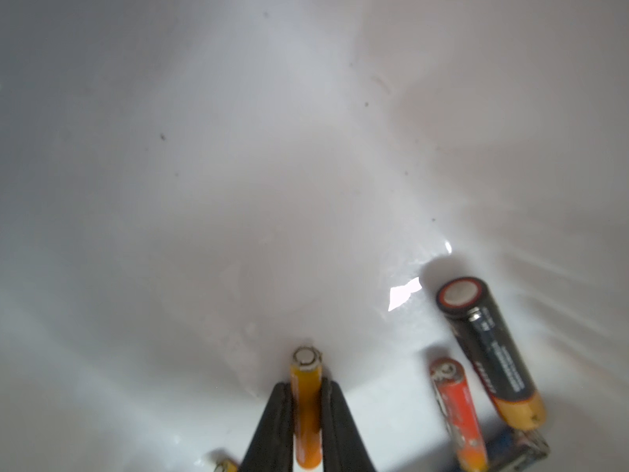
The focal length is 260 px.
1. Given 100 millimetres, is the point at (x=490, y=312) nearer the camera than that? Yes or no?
Yes.
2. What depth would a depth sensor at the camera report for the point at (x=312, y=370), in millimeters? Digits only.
83
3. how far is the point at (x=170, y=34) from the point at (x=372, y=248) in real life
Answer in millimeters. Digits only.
72
